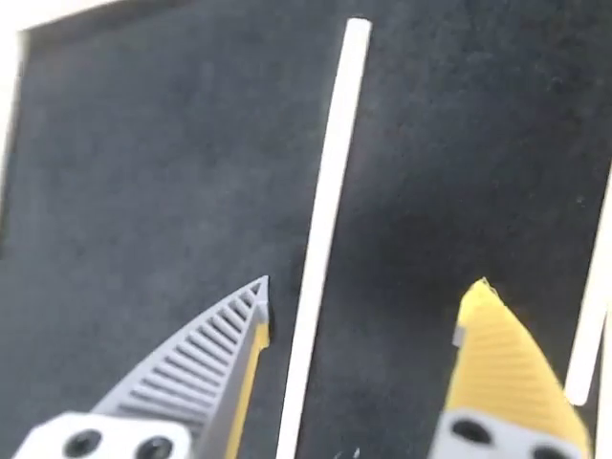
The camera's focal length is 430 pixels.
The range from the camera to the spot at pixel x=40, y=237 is 13.8 cm.
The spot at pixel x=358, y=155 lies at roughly 12.2 cm from the camera.
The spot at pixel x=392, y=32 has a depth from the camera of 11.5 cm.
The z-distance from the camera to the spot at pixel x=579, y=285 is 12.4 cm.
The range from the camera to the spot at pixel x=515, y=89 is 11.5 cm.
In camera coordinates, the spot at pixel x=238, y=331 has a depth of 11.1 cm.
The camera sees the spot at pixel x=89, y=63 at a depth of 12.5 cm.
